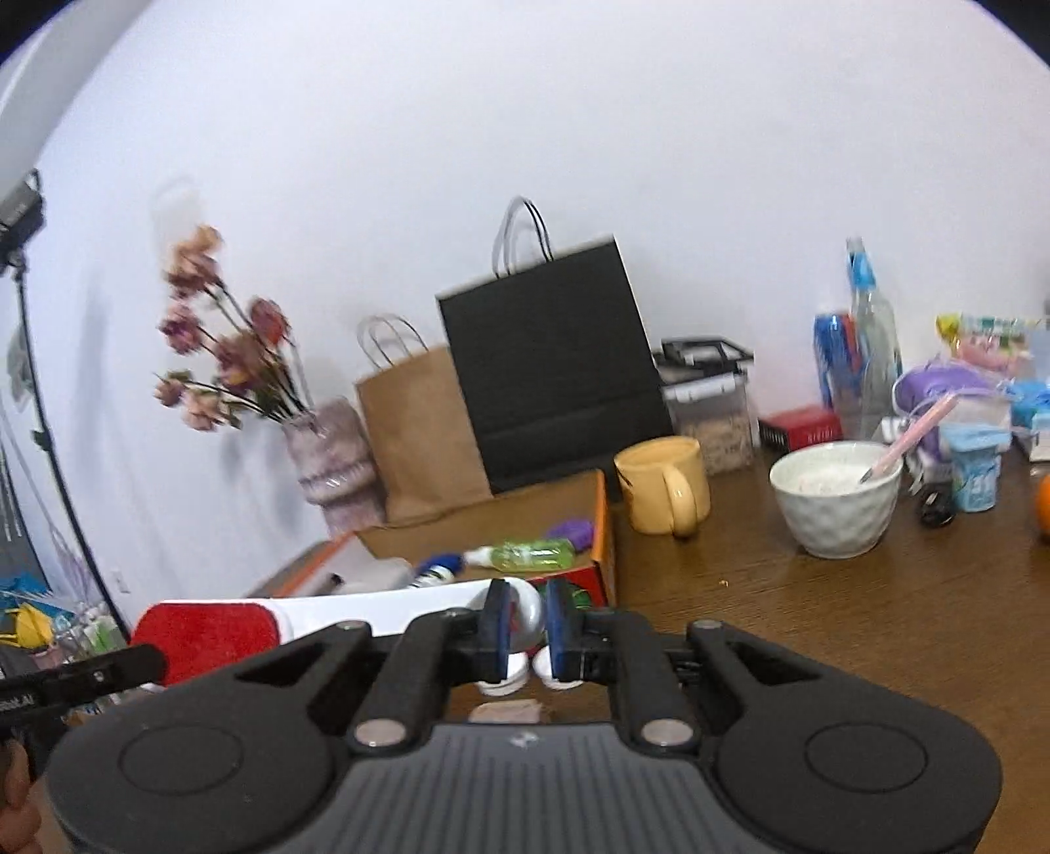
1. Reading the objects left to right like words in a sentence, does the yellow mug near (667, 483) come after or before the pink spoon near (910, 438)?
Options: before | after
before
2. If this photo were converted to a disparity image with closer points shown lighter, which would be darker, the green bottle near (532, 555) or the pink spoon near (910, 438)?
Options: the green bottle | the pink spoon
the green bottle
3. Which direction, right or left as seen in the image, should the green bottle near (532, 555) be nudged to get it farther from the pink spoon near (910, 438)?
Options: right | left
left
